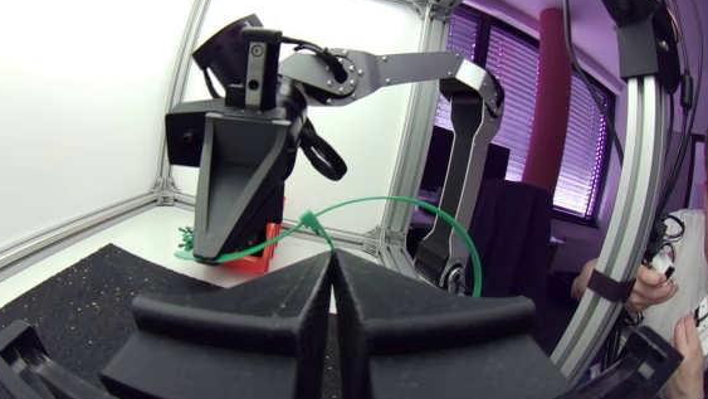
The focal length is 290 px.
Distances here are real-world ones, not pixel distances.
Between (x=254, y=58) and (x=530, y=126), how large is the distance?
3.080 metres

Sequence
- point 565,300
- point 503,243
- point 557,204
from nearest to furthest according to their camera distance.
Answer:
1. point 503,243
2. point 565,300
3. point 557,204

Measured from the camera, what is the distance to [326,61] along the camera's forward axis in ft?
0.747

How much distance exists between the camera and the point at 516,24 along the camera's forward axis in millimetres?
2024

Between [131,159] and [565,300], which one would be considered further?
[565,300]

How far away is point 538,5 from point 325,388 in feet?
9.905

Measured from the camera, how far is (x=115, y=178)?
537 millimetres

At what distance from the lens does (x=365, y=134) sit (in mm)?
790

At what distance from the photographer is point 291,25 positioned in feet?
2.305

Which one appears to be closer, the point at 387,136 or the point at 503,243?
the point at 387,136

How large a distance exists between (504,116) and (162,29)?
9.241ft

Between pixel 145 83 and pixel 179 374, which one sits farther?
pixel 145 83

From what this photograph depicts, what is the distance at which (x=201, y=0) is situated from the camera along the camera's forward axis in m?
0.631

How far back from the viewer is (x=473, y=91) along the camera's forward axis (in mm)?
332

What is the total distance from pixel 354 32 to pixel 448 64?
527 mm

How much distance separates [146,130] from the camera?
0.632 metres

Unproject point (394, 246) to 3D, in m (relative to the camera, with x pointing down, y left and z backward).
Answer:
(0.130, -0.113, -0.787)

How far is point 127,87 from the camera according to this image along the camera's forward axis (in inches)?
19.63

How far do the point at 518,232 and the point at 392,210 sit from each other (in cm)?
58.4

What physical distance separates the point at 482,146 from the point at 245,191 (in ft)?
1.106

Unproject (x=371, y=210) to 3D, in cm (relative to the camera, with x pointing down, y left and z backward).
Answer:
(3.3, -5.2, -83.2)

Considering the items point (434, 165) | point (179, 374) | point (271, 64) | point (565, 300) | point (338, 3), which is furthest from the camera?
point (565, 300)

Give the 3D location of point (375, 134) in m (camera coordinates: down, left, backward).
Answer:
(-0.184, -0.062, -0.792)
